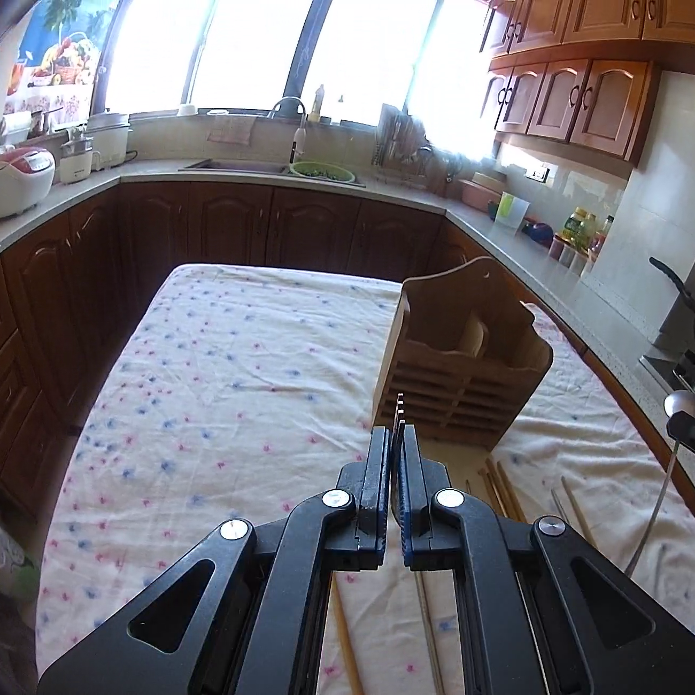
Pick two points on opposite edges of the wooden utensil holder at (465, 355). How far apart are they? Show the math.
True span ≈ 18.8 cm
Opposite edges: (445, 440), (494, 260)
Apparent span = sqrt((494 - 445)^2 + (440 - 260)^2) = 187 px
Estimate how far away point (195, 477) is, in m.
0.230
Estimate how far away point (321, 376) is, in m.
0.377
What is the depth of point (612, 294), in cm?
85.6
